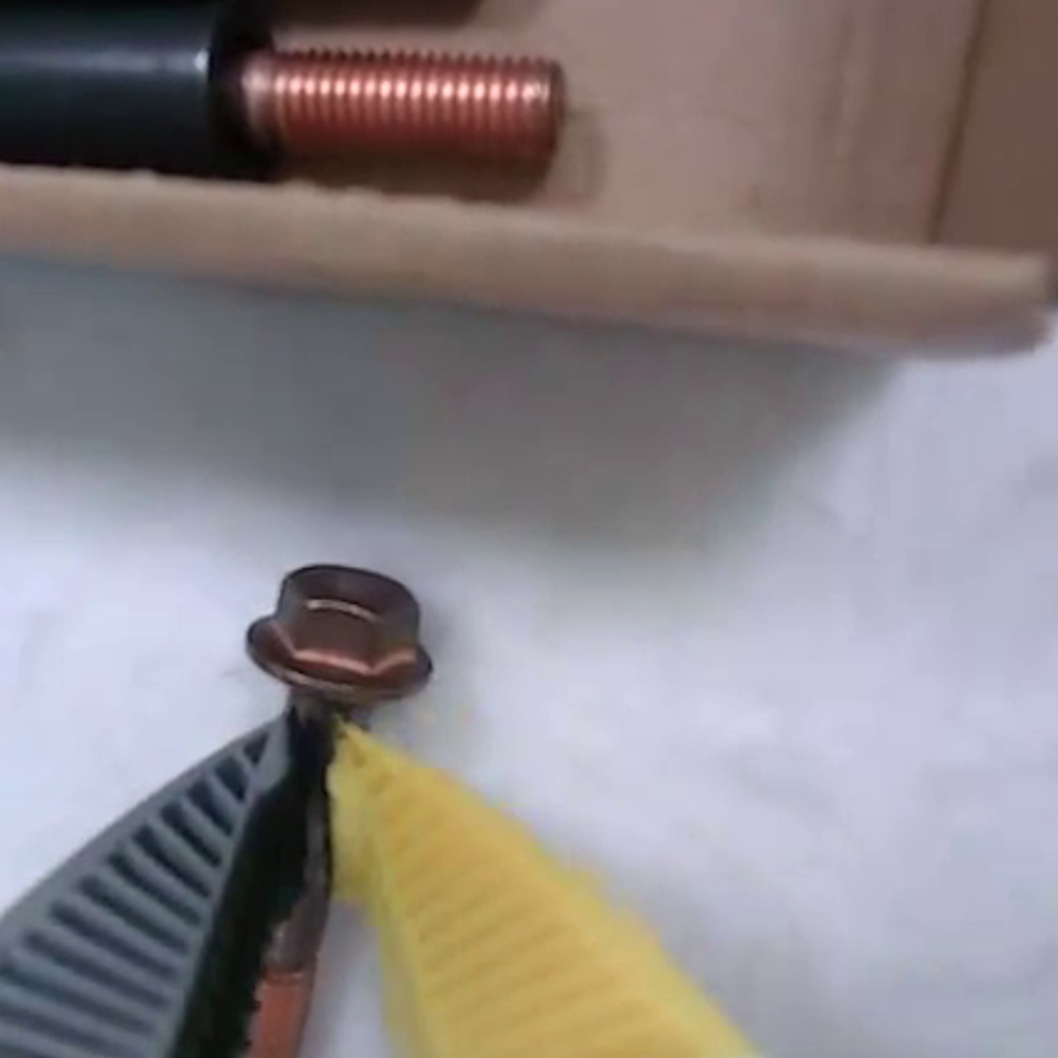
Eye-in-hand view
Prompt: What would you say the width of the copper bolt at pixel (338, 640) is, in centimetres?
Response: about 1.8 cm

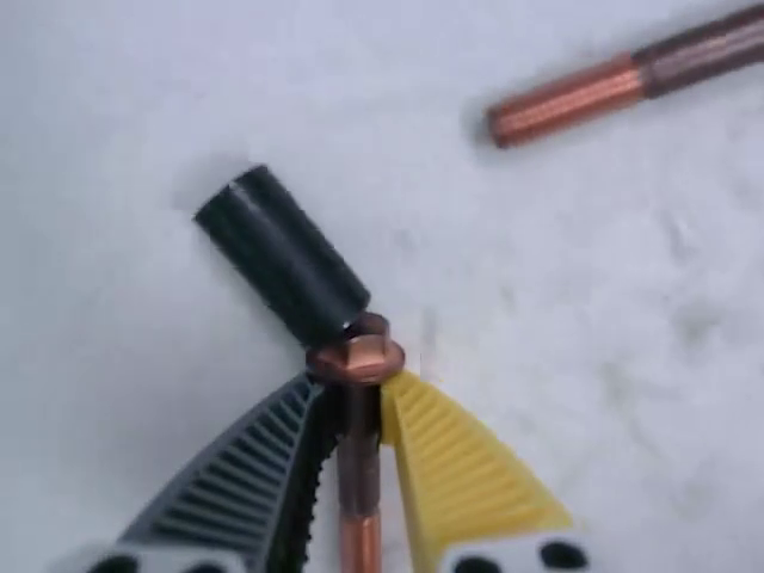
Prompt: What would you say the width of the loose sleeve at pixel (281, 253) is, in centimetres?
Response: about 1.9 cm

